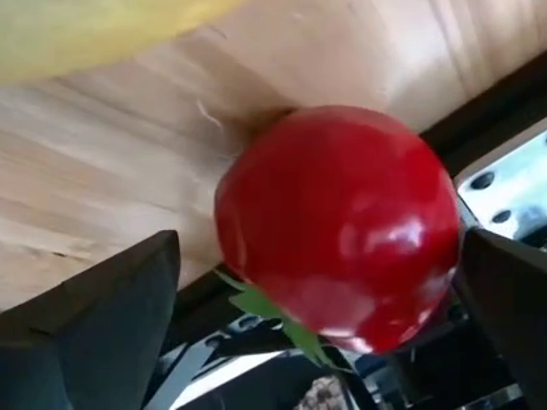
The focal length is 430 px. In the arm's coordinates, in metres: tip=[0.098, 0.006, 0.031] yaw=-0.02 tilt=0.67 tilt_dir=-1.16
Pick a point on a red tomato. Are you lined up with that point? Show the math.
Red tomato: pixel (335, 201)
Going straight down, the gripper lands at: (330, 248)
Offset right in the picture ≈ 0.001 m
Offset up in the picture ≈ 0.018 m
Picture right, in the arm's axes = (cos(yaw), sin(yaw)) = (cos(-0.02), sin(-0.02)) = (1.000, -0.020)
Picture up, in the arm's axes = (-sin(yaw), cos(yaw)) = (0.020, 1.000)
Move = offset right × picture right + offset up × picture up = 0.001 × (1.000, -0.020) + 0.018 × (0.020, 1.000) = (0.001, 0.018) m
Goal = tip + move = (0.098, 0.006) + (0.001, 0.018) = (0.099, 0.024) m
Length of the move = √(0.001² + 0.018²) = 0.018 m
Lined up (within 0.02 m)? 0.018 < 0.02, so yes
